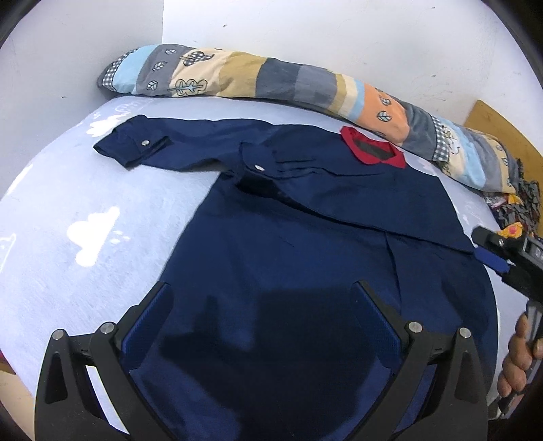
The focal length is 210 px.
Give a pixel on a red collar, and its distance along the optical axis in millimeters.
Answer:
(371, 148), 427 millimeters

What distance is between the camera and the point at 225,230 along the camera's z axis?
0.216 m

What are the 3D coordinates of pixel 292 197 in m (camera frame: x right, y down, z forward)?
(0.040, -0.032, 0.269)

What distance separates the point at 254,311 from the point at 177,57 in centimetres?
69.8

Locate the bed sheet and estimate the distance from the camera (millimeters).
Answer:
(84, 204), 233 millimeters

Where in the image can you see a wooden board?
(501, 135)

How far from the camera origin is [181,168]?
0.295m

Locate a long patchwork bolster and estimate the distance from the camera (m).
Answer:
(272,81), 0.472 m

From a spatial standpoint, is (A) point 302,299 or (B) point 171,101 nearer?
(A) point 302,299

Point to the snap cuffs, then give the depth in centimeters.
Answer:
[136, 145], 31.0 centimeters

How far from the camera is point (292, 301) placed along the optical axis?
179 millimetres

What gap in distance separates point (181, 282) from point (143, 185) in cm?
18.3

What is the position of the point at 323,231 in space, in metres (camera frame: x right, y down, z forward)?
(0.074, 0.012, 0.240)

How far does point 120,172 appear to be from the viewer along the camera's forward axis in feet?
0.929

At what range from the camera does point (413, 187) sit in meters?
0.359

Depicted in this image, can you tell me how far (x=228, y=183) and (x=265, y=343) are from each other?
20.2 centimetres

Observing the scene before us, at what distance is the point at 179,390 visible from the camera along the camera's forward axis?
4.38 inches

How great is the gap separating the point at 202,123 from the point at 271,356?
44.1 centimetres

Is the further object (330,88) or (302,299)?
(330,88)

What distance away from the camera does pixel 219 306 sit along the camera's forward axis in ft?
0.535

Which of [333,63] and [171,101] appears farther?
[333,63]

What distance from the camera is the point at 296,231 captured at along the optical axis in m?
0.232

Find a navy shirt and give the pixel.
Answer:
[305,237]
